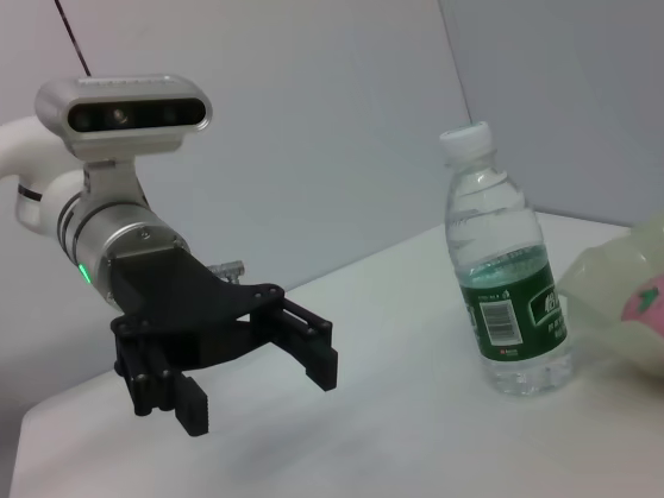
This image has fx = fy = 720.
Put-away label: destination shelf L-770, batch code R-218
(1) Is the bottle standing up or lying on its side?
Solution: Standing up
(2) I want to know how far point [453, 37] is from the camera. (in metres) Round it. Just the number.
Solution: 0.86
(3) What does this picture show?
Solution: A white robot arm with a black gripper and a camera mounted on it is over a white surface, with a clear plastic bottle with a green label and part of a pale translucent item to the right.
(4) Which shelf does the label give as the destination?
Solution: The destination shelf is L-770.
